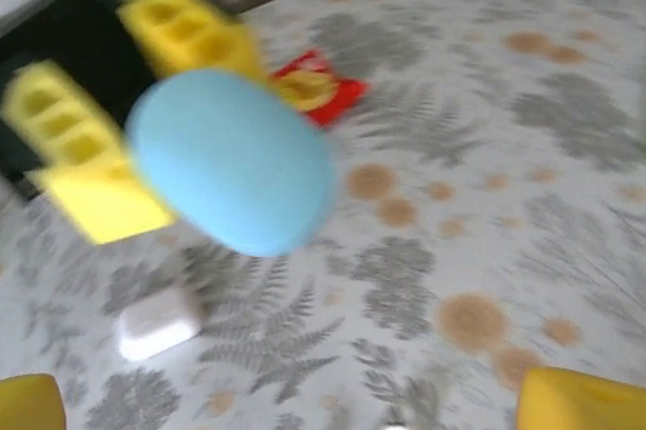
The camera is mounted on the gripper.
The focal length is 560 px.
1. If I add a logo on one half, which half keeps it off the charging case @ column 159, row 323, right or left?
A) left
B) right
B
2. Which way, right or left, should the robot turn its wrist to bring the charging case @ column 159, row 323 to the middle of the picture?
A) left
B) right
A
